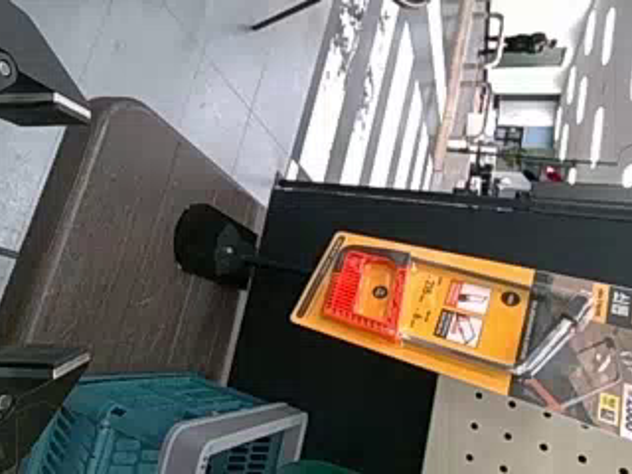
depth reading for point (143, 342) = 40.7 cm
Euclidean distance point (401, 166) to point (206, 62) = 275.9 cm
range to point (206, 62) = 144.0 cm
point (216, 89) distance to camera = 151.1 cm
